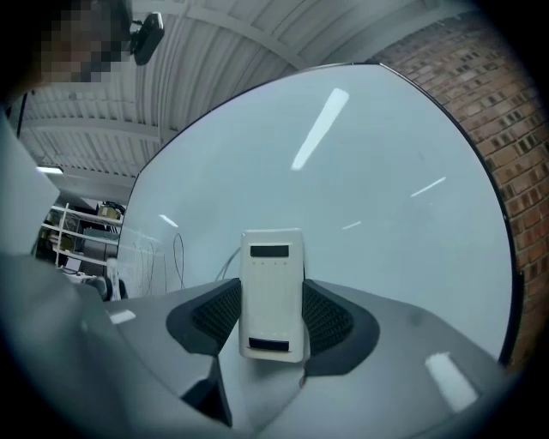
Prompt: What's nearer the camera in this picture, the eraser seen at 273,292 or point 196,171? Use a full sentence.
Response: Between point 196,171 and the eraser seen at 273,292, the nearer to the camera turns out to be the eraser seen at 273,292.

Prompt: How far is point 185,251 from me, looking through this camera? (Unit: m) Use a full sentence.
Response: Point 185,251 has a depth from the camera of 0.165m.

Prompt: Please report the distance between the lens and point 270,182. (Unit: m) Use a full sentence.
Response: Looking through the camera, point 270,182 is about 0.148m away.

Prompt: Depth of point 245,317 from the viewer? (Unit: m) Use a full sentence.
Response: Relative to the camera, point 245,317 sits at a depth of 0.097m.

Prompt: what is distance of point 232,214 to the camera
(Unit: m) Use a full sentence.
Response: The scene depth at point 232,214 is 0.154m.

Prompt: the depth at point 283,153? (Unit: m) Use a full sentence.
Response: From where the picture was taken, point 283,153 is about 0.155m away.

